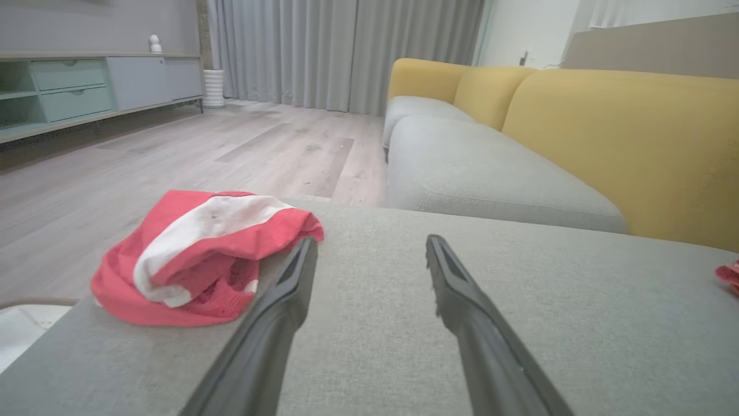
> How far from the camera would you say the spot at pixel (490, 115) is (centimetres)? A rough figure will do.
171 centimetres
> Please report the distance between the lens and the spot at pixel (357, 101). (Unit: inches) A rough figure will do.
145 inches
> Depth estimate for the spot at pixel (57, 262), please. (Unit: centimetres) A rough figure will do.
78 centimetres
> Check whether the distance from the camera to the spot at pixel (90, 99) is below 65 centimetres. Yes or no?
No
